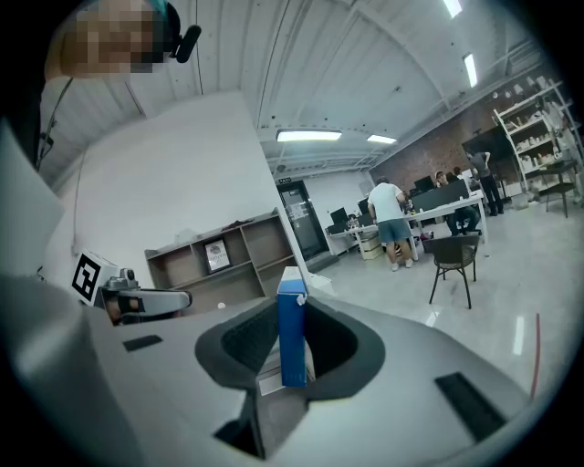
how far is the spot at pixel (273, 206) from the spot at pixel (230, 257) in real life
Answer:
Approx. 463 mm.
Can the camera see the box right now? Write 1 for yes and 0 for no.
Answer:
1
